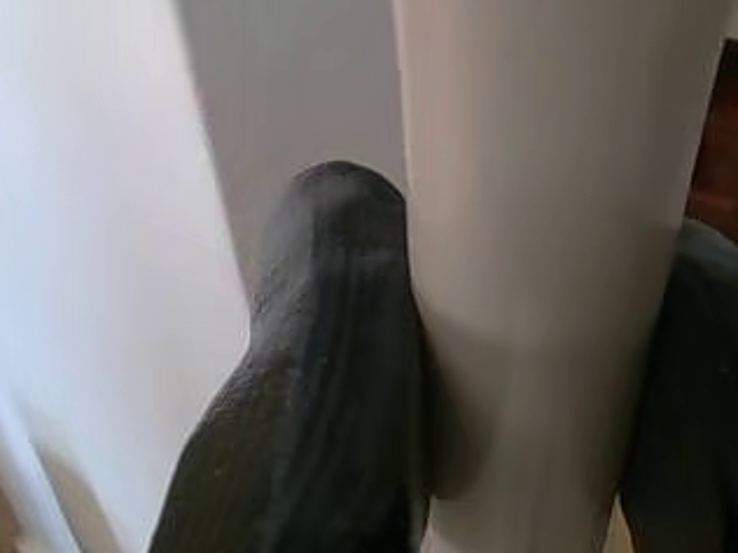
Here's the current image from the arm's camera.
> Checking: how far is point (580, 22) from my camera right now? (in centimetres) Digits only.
6
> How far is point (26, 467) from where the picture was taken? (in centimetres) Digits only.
86
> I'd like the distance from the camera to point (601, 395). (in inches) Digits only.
3
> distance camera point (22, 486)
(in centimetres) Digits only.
89
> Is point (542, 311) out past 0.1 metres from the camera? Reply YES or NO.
NO
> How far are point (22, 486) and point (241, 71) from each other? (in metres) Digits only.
0.61
